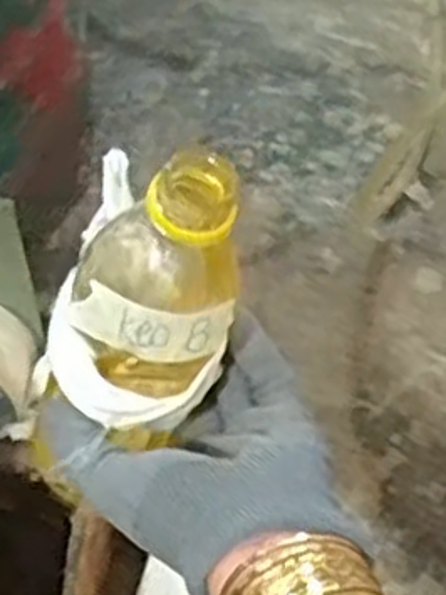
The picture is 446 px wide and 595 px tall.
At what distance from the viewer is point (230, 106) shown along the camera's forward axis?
824 mm

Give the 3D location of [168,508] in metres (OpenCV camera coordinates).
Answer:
(-0.019, 0.075, 0.374)

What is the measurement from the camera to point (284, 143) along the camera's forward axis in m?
0.804

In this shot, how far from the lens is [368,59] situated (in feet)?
2.781

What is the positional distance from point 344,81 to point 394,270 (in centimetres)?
18.0

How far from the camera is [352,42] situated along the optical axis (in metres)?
0.854

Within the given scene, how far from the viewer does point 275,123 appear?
32.12 inches

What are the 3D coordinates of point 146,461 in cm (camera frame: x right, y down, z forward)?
(-2.8, 6.1, 39.4)

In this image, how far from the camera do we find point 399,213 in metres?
0.770

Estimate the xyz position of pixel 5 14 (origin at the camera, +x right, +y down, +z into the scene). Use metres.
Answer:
(-0.117, -0.152, 0.581)

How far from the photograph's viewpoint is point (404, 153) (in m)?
0.799

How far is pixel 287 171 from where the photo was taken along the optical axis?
788mm

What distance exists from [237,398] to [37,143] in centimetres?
31.2

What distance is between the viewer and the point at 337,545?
14.02 inches
